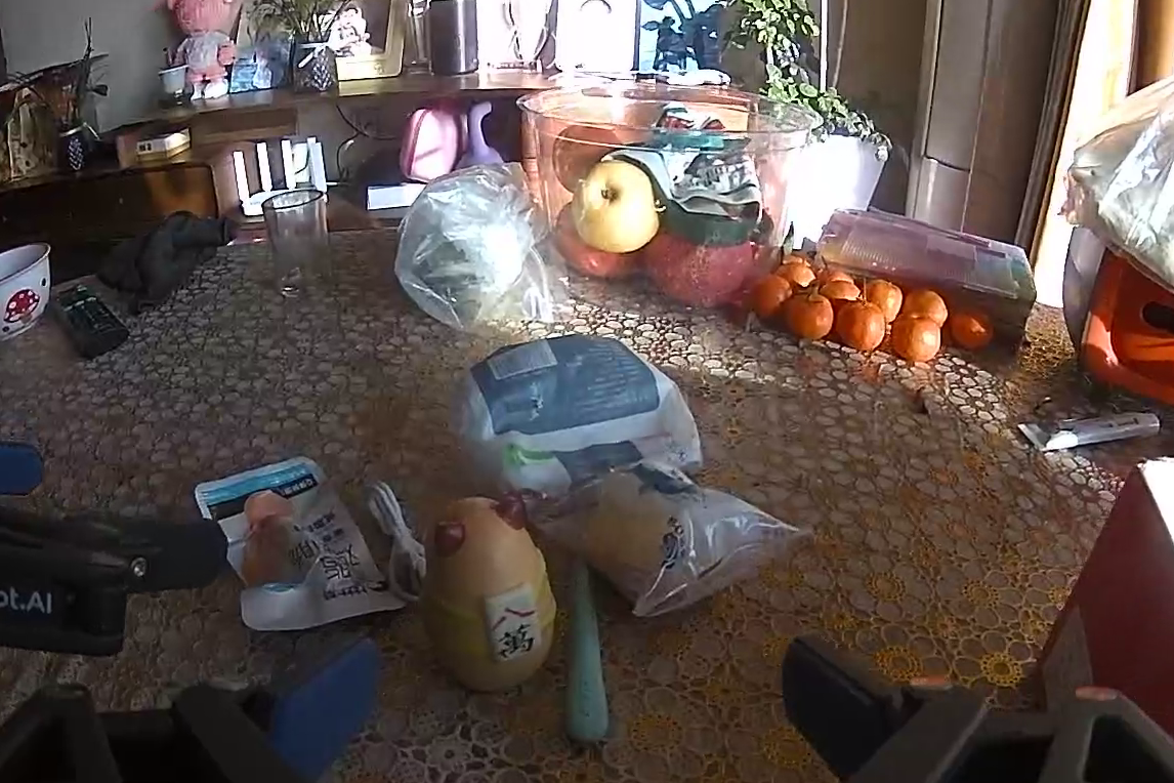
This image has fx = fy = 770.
In photo terms, if a rope tied to the red box near (1114, 617) is pulled leftwards, does the red box near (1114, 617) move toward the centre or away from the centre? Answer in JSON.
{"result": "toward the centre"}

In a Cartesian frame with y pointing up over the image, would subtracting the y of the toy from the y of the yellow apple give a positive or negative number? Answer in JSON.
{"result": "positive"}

To centre the red box near (1114, 617) by trimming the frame, which side should I trim, right or left? Answer in JSON.
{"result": "left"}

Imagine wiping the image blank with a sideways stroke beginning at the right border. Does the spotted bowl near (2, 287) vanish ahead of the centre point? Answer in JSON.
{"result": "no"}

